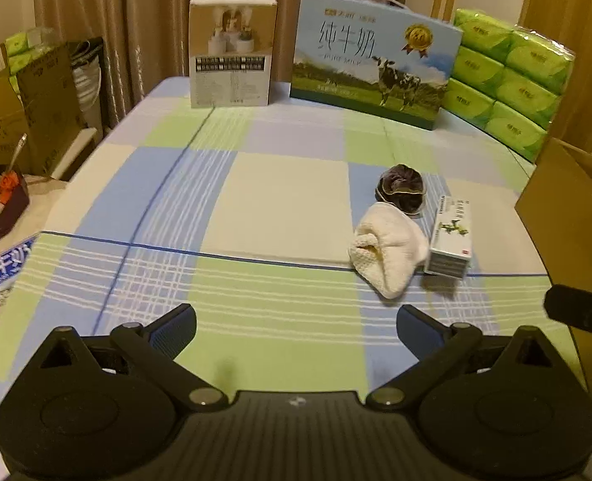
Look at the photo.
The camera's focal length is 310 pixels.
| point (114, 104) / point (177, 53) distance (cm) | 41.2 |
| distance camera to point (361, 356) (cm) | 22.5 |
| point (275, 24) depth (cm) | 38.2 |
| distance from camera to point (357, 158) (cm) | 40.8 |
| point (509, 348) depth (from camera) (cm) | 7.1 |
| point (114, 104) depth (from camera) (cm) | 123.6 |
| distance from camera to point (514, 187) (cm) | 41.9 |
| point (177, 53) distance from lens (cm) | 115.1 |
